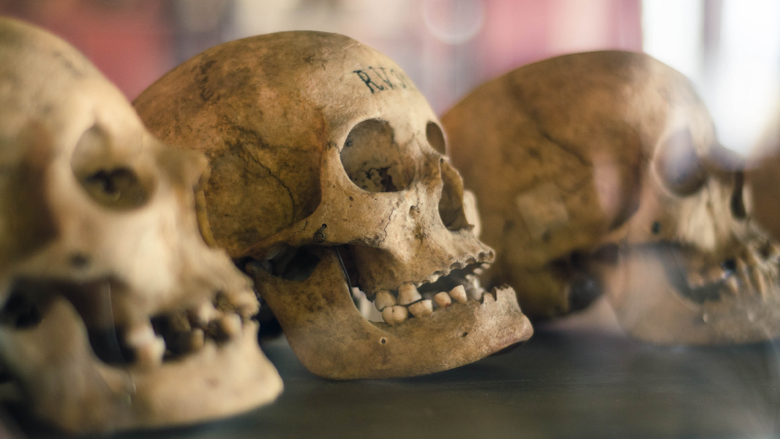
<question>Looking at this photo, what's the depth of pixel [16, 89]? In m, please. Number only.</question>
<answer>0.315</answer>
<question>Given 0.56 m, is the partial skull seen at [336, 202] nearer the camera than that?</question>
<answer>yes</answer>
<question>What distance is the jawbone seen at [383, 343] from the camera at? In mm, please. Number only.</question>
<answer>405</answer>
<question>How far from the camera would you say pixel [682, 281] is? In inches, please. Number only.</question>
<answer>19.0</answer>
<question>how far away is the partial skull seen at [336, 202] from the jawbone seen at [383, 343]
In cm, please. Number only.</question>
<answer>6.6</answer>
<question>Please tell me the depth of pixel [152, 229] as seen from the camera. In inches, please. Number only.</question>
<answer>13.4</answer>
